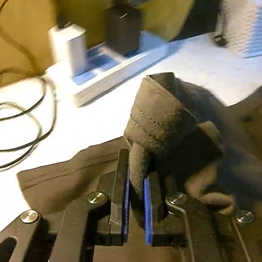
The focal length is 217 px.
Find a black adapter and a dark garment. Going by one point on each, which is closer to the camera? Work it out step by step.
Black adapter: at (122, 33), depth ≈ 27.9 cm
Dark garment: at (166, 122), depth ≈ 9.5 cm
Comparison: 9.5 < 27.9
Closer to the camera: dark garment
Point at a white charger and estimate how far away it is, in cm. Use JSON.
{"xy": [67, 47], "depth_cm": 24.2}
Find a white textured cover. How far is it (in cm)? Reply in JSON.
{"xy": [212, 58], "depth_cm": 37.0}
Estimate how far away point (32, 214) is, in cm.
6.7
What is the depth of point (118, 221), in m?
0.070
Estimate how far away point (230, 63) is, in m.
0.363
